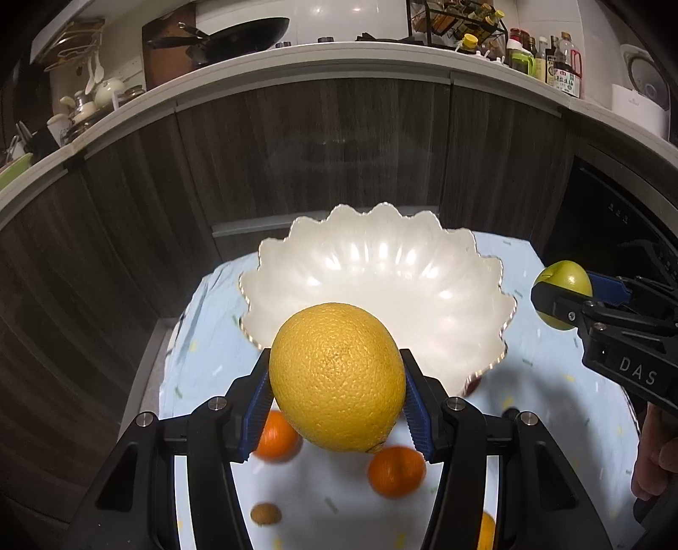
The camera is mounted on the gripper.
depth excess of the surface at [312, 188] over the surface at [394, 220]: 205 millimeters.
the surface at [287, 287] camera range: 309 millimeters.
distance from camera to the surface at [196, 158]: 472 millimeters.
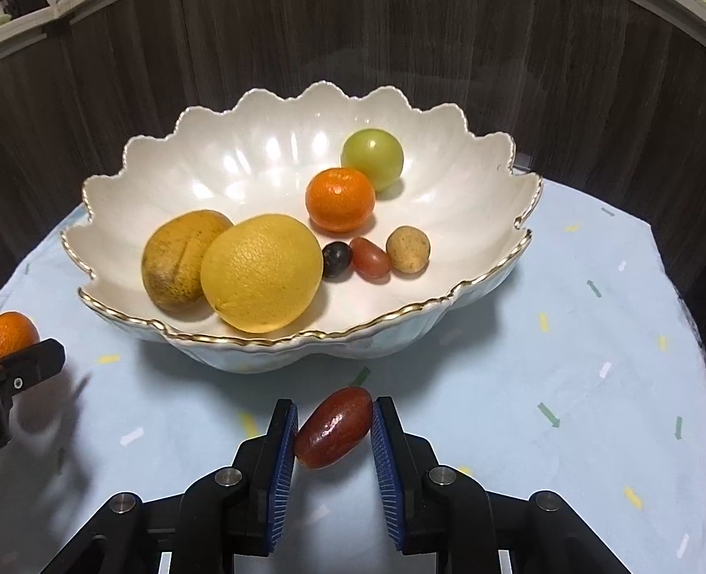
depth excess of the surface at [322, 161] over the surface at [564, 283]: 82 millimeters.
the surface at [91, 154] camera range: 688 millimeters.
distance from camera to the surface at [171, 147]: 251 millimeters.
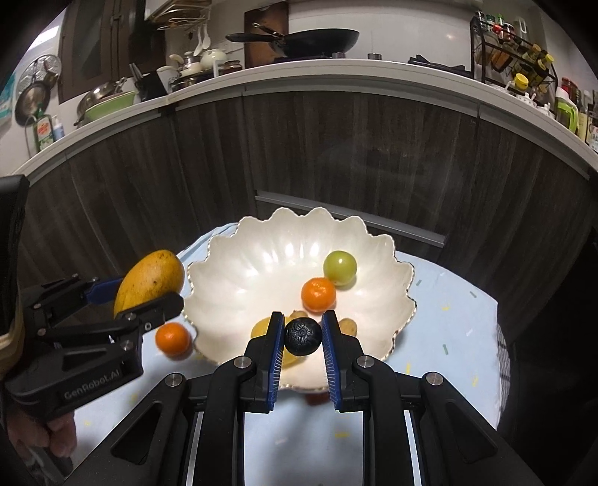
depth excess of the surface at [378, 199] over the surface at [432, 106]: 205 millimeters.
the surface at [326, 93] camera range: 427 millimeters.
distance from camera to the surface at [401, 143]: 427 millimeters.
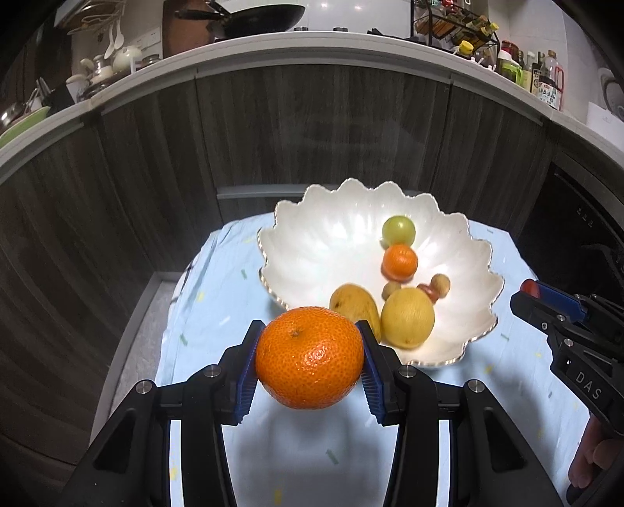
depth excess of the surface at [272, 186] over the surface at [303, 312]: 495 millimeters.
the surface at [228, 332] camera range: 240 millimeters.
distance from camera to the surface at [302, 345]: 84 millimeters.
